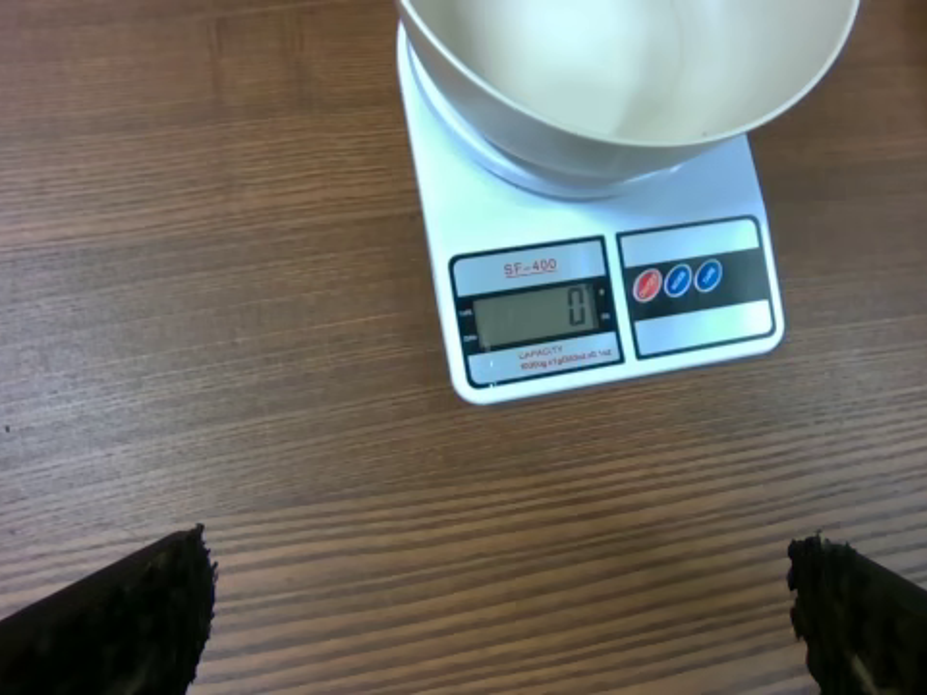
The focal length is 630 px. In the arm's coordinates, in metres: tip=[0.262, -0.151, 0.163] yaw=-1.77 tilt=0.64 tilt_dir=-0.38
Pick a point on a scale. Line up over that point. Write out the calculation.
Scale: pixel (607, 282)
Where the gripper would land: (458, 498)
Error right in the image ≈ 0.060 m
Error up in the image ≈ 0.091 m
Image right, in the arm's axes = (cos(yaw), sin(yaw)) = (cos(-1.77), sin(-1.77)) = (-0.198, -0.980)
Image up, in the arm's axes = (-sin(yaw), cos(yaw)) = (0.980, -0.198)
Move = error right · image right + error up · image up = 0.060 · (-0.198, -0.980) + 0.091 · (0.980, -0.198) = (0.077, -0.077) m
Goal = tip + move = (0.262, -0.151) + (0.077, -0.077) = (0.339, -0.228) m
Distance to move = √(0.077² + (-0.077)²) = 0.109 m
Lined up before the move (within 0.02 m)? 0.109 ≥ 0.02, so no
